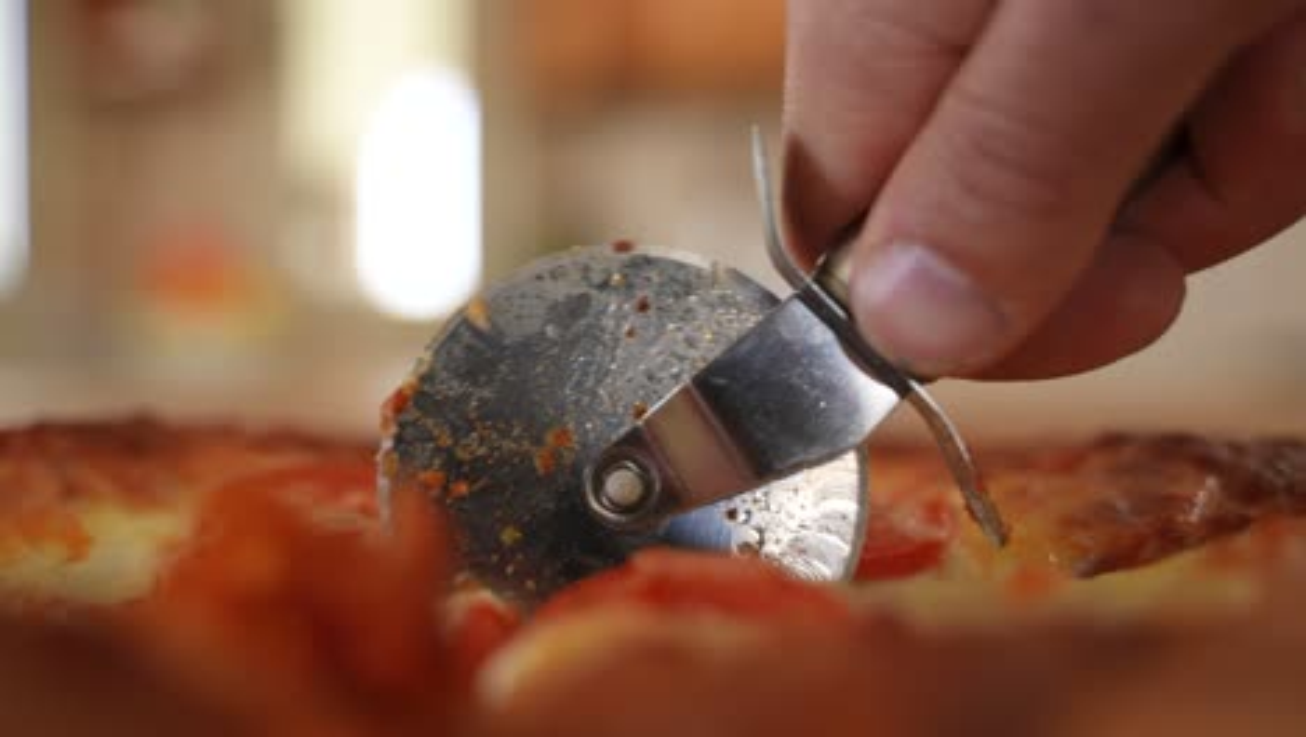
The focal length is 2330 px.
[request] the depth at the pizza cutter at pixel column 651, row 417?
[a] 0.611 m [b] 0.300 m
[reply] [b]
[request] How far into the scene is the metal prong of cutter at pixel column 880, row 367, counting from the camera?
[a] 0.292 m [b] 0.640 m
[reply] [a]
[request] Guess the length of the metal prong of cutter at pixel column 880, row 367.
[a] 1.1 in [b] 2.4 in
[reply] [b]
